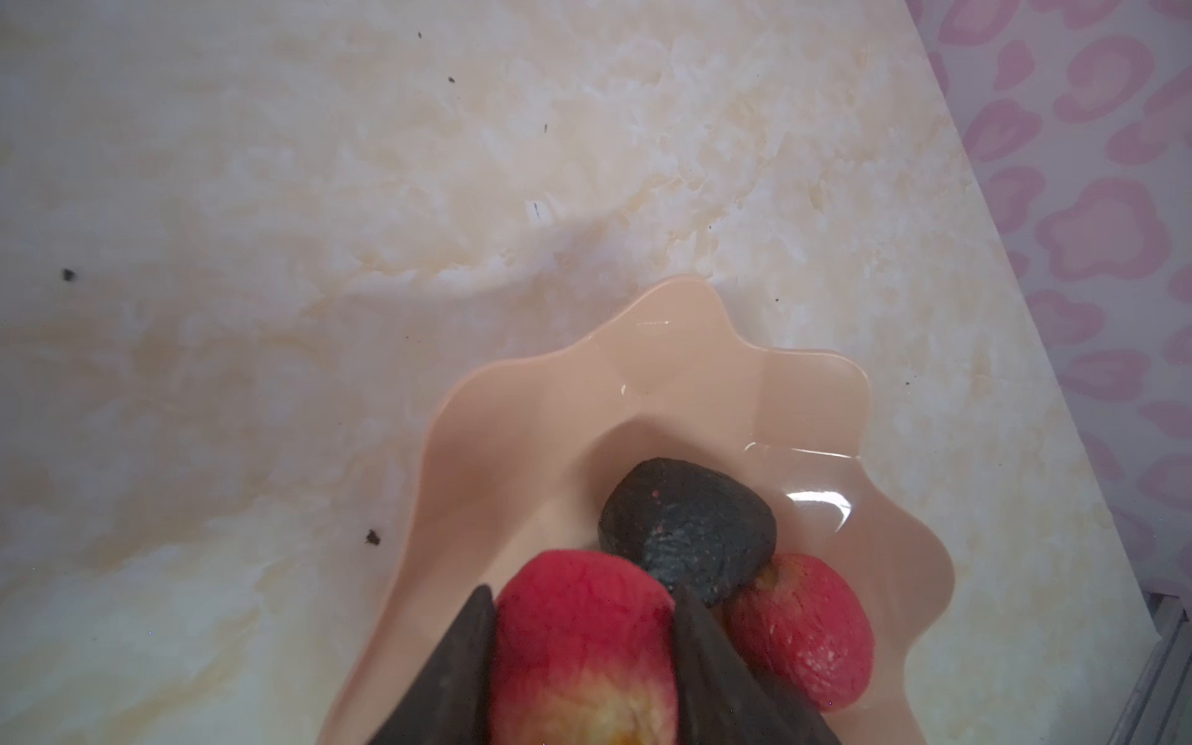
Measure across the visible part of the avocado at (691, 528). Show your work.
True size ≈ 6.8 cm
Edges: (619, 484), (759, 570)
Apparent size = √((759 − 619)² + (570 − 484)²) = 164 px
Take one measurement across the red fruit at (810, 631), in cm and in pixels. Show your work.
True size ≈ 4.5 cm
Edges: (771, 671), (852, 590)
Apparent size = √((852 − 771)² + (671 − 590)²) = 115 px
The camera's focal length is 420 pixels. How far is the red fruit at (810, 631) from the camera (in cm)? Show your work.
Distance from the camera = focal length × true size ÷ apparent size = 420 × 4.5 ÷ 115 = 16.4 cm
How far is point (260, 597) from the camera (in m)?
0.153
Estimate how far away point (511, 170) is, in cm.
22.2
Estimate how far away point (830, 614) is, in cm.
16.5
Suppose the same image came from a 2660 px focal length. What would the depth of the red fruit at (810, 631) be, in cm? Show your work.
Distance from the camera = focal length × true size ÷ apparent size = 2660 × 4.5 ÷ 115 = 104.1 cm
